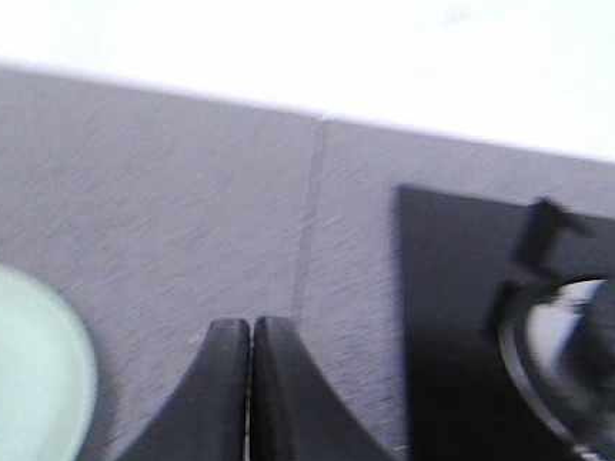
Question: Is the camera closer to the green plate at column 26, row 401 than to the spot at column 283, row 407? Write 1 for yes and 0 for no.
Answer: 0

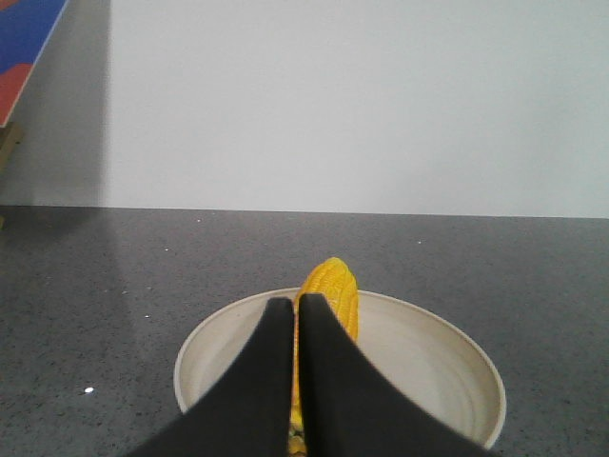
Question: Is the camera closer to the cream round plate at column 428, row 352 than to the spot at column 438, row 408? Write 1 for yes and 0 for no.
Answer: 0

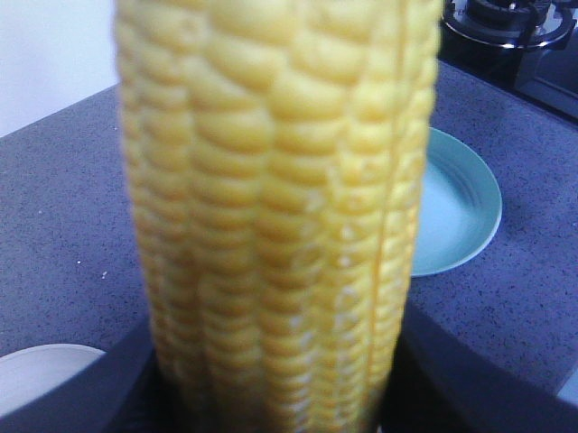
Question: Is the camera closer to the black gas hob at column 511, row 32 than to the green plate at column 461, row 207? Write 1 for yes and 0 for no.
Answer: 0

